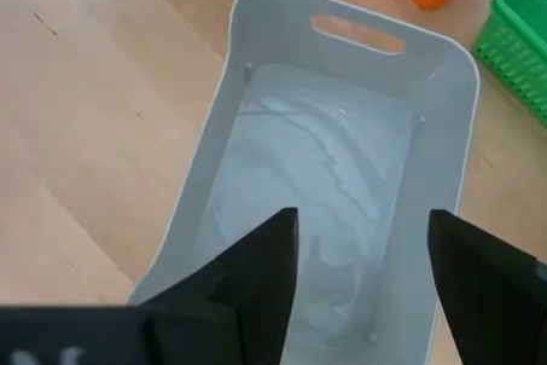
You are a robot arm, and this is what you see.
Q1. You're trying to reach the pale grey basket at column 329, row 175. Move left or right?
A1. Left

Q2. How far should the end effector advance along its axis to be level with the pale grey basket at column 329, row 175?
A2. 6.0 inches

